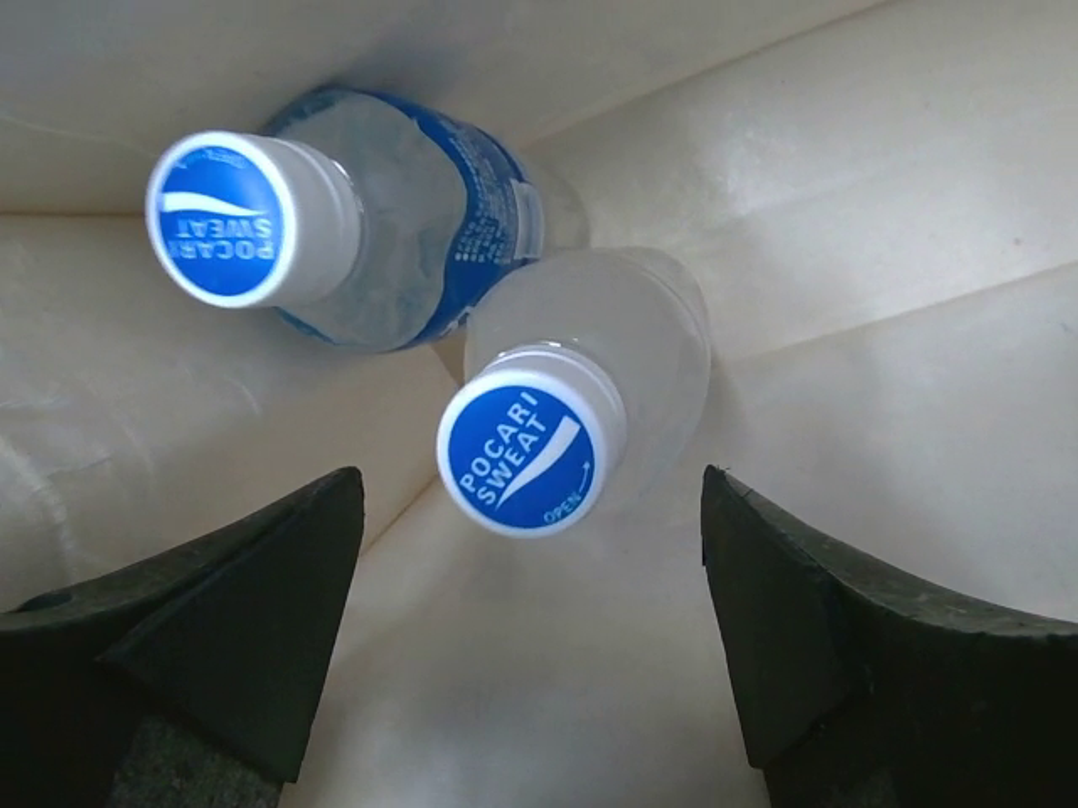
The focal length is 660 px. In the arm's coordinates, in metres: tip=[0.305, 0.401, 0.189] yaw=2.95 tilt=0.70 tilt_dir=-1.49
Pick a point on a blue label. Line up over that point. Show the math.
Blue label: pixel (522, 453)
Spot straight below the gripper: (528, 482)
Error right in the image: about 0.009 m
Error up in the image: about 0.018 m
Image right, in the arm's axes = (cos(yaw), sin(yaw)) = (cos(2.95), sin(2.95)) = (-0.982, 0.190)
Image up, in the arm's axes = (-sin(yaw), cos(yaw)) = (-0.190, -0.982)
Move = error right * image right + error up * image up = 0.009 * (-0.982, 0.190) + 0.018 * (-0.190, -0.982) = (-0.012, -0.016) m
Goal = tip + move = (0.305, 0.401) + (-0.012, -0.016) = (0.293, 0.385) m
Length of the move = sqrt((-0.012)^2 + (-0.016)^2) = 0.02000 m
Lined up before moving (within 0.02 m)? 0.02000 >= 0.02, so no
